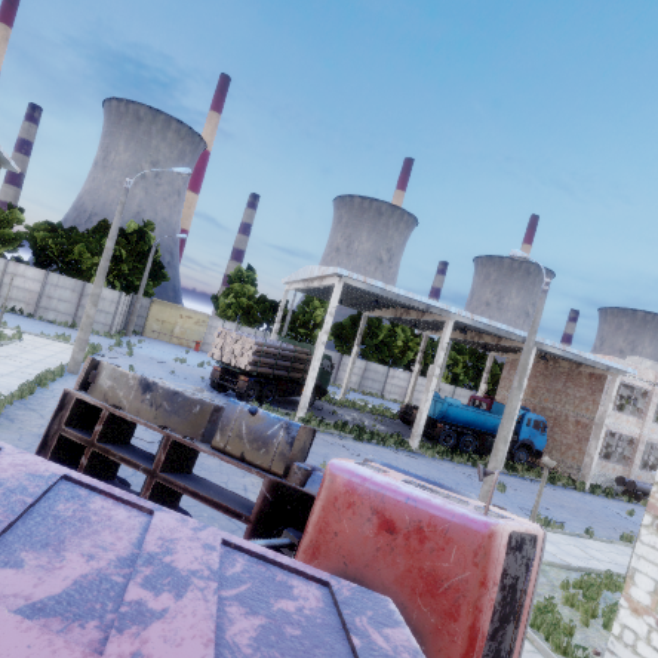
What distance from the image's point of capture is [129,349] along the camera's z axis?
3084 cm

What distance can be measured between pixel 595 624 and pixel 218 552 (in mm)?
11759

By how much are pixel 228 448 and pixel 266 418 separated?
0.78 metres

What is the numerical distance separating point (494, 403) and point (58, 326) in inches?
1289

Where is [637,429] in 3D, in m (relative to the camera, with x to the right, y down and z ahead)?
(21.84, 7.17, 33.62)

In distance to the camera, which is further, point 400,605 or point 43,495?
point 400,605

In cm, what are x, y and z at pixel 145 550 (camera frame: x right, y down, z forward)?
(-92, 111, 234)

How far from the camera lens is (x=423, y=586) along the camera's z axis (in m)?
4.18

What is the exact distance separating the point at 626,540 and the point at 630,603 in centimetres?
1377

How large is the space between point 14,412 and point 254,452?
32.3ft

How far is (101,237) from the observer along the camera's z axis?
1664 inches

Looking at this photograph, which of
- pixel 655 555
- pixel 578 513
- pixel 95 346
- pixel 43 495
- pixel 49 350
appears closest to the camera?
pixel 43 495

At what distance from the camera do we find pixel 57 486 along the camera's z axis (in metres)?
2.81

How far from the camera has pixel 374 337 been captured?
186 ft

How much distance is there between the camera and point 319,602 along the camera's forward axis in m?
2.39

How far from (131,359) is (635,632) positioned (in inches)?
1112

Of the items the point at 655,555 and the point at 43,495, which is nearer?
the point at 43,495

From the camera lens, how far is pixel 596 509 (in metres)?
24.8

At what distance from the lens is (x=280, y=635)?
2040 millimetres

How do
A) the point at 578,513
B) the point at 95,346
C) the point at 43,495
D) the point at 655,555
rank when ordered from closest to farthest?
the point at 43,495 < the point at 655,555 < the point at 578,513 < the point at 95,346

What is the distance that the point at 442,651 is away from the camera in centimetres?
401

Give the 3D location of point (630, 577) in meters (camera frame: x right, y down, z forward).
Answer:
(5.17, 4.28, 8.08)

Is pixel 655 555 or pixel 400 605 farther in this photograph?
pixel 655 555
